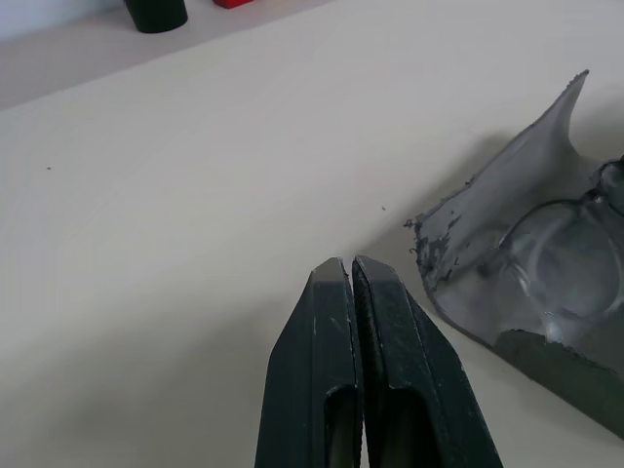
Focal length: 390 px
what is distance of point [564, 337] to the camera
(Unit: metres) -> 0.150 m
Which is farther away in this picture, point [504, 226] or point [290, 385]? -> point [504, 226]
Camera-to-point [371, 328] range, in metres? -> 0.069 m
Could you figure out which of point [365, 354] and point [546, 415] is farther away? -> point [546, 415]
Point [437, 165] is how far from the camera, in metres? -> 0.228 m
What is the Euclidean distance between point [290, 385] and point [365, 354], in metres? -> 0.015 m
